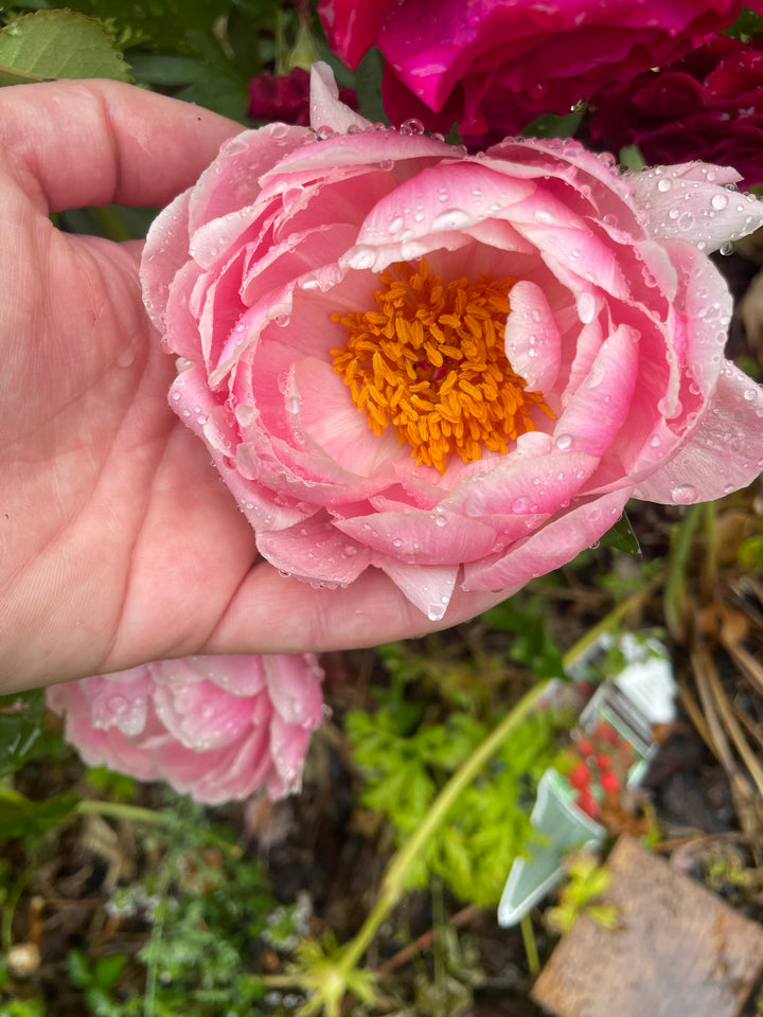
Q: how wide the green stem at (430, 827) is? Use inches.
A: 0.2 inches.
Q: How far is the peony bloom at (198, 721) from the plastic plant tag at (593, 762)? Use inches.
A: 6.2 inches.
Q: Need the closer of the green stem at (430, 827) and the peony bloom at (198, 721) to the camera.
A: The peony bloom.
